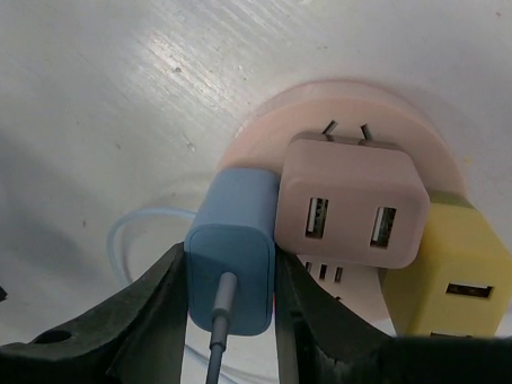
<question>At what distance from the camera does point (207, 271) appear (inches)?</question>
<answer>Maybe 5.3 inches.</answer>
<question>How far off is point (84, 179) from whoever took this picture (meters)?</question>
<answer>I'd estimate 0.220 meters.</answer>
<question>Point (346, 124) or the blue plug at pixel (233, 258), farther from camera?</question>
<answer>Point (346, 124) sits farther back.</answer>
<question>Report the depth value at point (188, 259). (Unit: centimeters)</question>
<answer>Roughly 13.3 centimeters from the viewpoint.</answer>
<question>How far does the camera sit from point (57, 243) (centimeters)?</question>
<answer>Its depth is about 24.0 centimeters.</answer>
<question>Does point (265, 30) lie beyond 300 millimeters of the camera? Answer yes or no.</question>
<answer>no</answer>
